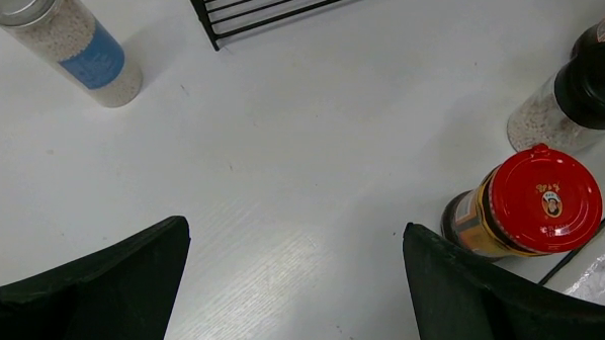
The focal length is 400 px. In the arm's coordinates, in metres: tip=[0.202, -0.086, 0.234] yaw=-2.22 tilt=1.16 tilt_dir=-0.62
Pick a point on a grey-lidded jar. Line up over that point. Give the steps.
Grey-lidded jar: at (29, 2)
Where the gripper would land: (317, 269)
Offset right in the image ≈ -0.202 m
Offset up in the image ≈ 0.177 m
Image right, in the arm's axes = (cos(yaw), sin(yaw)) = (cos(-2.22), sin(-2.22)) = (-0.605, -0.797)
Image up, in the arm's axes = (-sin(yaw), cos(yaw)) = (0.797, -0.605)
Move = offset right * image right + offset up * image up = -0.202 * (-0.605, -0.797) + 0.177 * (0.797, -0.605) = (0.263, 0.054) m
Goal = tip + move = (0.202, -0.086) + (0.263, 0.054) = (0.465, -0.032) m
Distance to move = sqrt(0.263^2 + 0.054^2) = 0.268 m
Lined up to begin with (within 0.02 m)? 0.268 >= 0.02, so no
